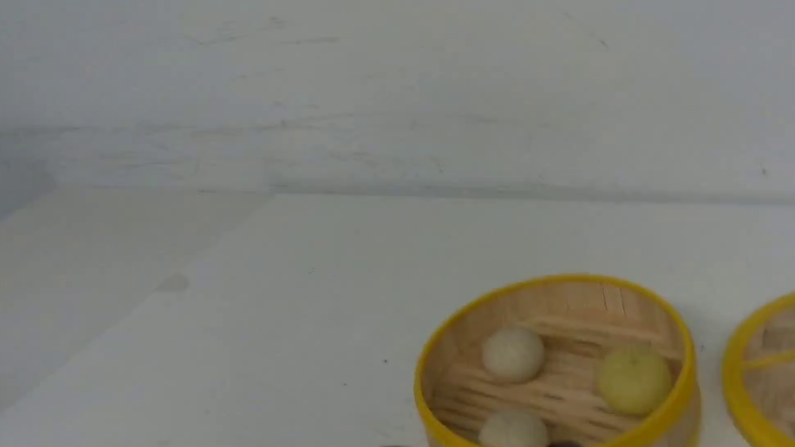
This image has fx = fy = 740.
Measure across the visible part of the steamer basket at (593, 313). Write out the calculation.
Real span ≈ 20.3 cm
Edges: (421, 416), (695, 373)
Span in pixels = √((695 - 421)² + (416 - 373)²) = 277 px
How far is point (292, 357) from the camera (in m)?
0.789
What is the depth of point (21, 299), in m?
1.097
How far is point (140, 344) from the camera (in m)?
0.896
